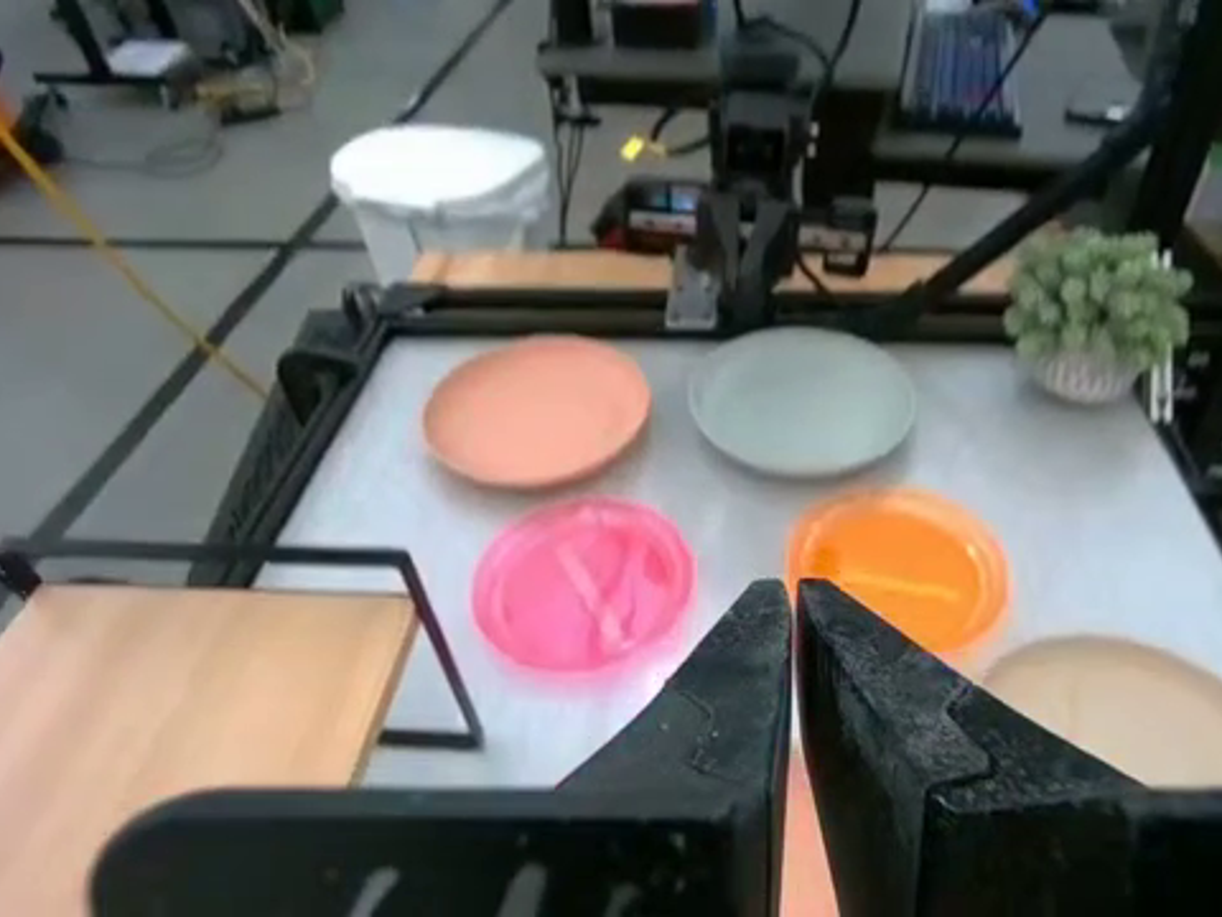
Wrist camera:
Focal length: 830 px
> Let's figure out how wide the translucent pink plate @ (x=584, y=574) is.
(A) 6.1 inches
(B) 10.9 inches
(A)
> Please estimate how far the orange plate @ (x=889, y=543) lies from the translucent pink plate @ (x=584, y=574).
(A) 16.7 inches
(B) 9.0 inches
(B)
> In this picture, how far from the camera is the translucent pink plate @ (x=584, y=574)?
(A) 11.9 inches
(B) 23.8 inches
(B)
